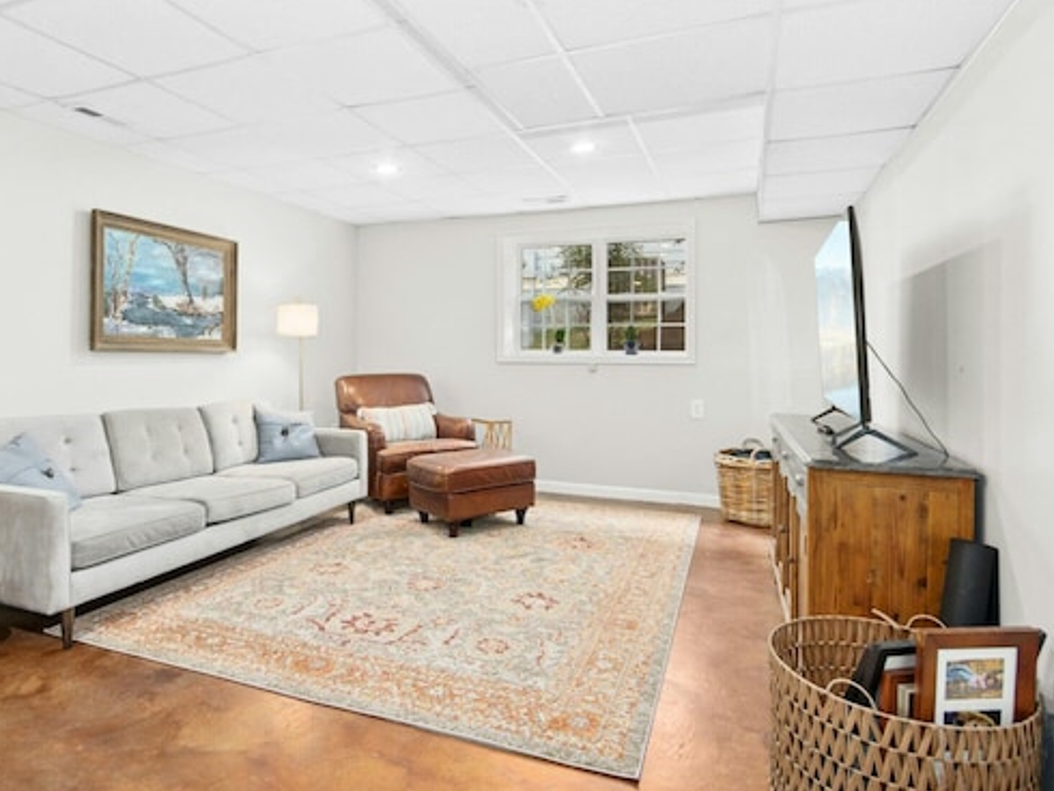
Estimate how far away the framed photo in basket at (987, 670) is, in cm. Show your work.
Endpoints: (915, 676), (1037, 676)
Actual size ~ 28.3 cm
Apparent size = 1037 - 915 = 122 px
Focal length ~ 680 px
Depth = focal length * actual size / apparent size = 680 * 28.3 / 122 = 157.7 cm
